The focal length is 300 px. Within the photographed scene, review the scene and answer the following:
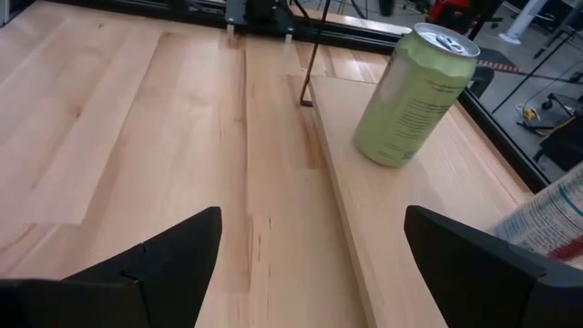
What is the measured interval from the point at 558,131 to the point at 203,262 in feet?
8.66

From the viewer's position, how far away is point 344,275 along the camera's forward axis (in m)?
0.26

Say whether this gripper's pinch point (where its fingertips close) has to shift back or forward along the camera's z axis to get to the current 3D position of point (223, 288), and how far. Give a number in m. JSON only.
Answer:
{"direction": "forward", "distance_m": 0.122}

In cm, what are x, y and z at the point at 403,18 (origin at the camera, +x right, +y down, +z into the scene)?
(132.9, -172.4, 342.3)

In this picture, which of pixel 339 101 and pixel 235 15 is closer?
pixel 339 101

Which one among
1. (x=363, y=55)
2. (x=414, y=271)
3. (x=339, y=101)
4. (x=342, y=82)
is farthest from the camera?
(x=363, y=55)

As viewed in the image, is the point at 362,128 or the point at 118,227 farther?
the point at 362,128

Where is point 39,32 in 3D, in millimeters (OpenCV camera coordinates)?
(-350, -188, 411)

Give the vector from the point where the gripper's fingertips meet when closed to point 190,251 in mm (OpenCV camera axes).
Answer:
(-37, 5, -29)

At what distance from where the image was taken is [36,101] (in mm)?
322

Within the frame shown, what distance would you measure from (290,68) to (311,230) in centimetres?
30.4

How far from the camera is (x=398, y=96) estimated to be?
24.3 cm

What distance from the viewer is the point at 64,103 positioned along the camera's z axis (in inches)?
12.94

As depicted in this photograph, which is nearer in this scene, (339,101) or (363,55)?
(339,101)

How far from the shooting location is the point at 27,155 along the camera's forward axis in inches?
10.77

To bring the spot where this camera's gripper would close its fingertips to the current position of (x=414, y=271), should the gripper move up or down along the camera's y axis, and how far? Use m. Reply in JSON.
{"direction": "down", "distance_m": 0.063}

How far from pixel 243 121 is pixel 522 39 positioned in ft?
16.88

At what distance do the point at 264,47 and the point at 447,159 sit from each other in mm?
355

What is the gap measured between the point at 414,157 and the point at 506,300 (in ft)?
0.92

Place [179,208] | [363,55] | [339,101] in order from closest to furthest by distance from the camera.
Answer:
[179,208]
[339,101]
[363,55]

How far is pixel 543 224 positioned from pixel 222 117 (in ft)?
1.07

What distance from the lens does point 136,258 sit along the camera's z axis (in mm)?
67

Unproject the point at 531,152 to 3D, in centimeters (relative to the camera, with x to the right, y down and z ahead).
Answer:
(172.6, -9.7, 208.0)

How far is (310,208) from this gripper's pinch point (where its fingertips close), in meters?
0.20

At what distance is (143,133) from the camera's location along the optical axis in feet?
1.06

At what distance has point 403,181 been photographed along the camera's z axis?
29.3 centimetres

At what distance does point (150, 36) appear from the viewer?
46.7cm
